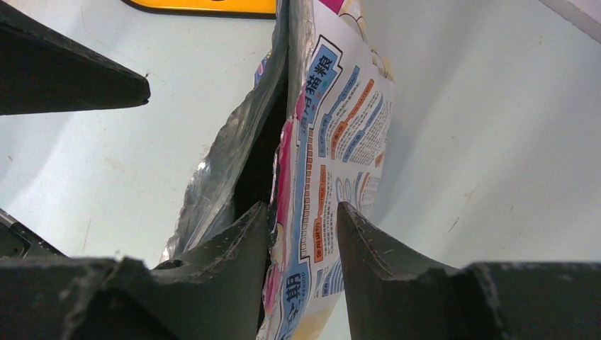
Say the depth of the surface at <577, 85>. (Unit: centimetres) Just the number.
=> 41.8
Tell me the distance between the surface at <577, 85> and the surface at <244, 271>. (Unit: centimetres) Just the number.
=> 53.5
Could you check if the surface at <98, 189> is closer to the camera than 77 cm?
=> yes
